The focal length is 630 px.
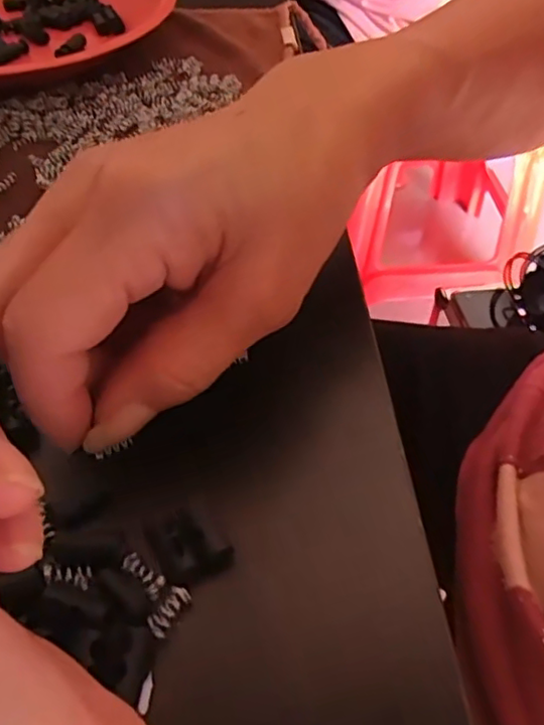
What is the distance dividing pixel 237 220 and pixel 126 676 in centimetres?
11.2

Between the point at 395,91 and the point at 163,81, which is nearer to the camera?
the point at 395,91

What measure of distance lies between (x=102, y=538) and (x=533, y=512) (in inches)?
8.46

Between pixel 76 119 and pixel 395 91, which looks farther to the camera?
pixel 76 119

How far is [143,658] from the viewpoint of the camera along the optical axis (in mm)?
160

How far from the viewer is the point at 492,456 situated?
14.09 inches

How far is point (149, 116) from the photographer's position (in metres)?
0.309

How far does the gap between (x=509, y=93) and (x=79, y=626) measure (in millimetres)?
235

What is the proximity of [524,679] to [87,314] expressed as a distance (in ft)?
0.783

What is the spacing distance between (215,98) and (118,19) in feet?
0.375

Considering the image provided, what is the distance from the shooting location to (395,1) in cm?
74.0

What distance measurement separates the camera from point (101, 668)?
0.158 m

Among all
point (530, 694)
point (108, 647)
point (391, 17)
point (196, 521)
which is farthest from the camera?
point (391, 17)

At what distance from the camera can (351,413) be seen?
0.835ft

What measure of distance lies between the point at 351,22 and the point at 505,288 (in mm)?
400

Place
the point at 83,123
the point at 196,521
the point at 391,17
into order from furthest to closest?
the point at 391,17, the point at 83,123, the point at 196,521

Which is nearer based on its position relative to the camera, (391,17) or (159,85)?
(159,85)

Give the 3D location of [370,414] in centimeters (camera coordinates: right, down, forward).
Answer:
(3.8, 1.9, 25.5)

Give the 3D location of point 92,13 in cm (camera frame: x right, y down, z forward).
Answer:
(-11.7, -22.7, 37.7)

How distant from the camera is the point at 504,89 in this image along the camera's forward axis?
237 millimetres

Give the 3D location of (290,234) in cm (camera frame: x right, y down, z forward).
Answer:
(0.5, -3.4, 16.3)

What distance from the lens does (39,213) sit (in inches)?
6.33

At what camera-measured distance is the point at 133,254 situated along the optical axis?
14.4cm
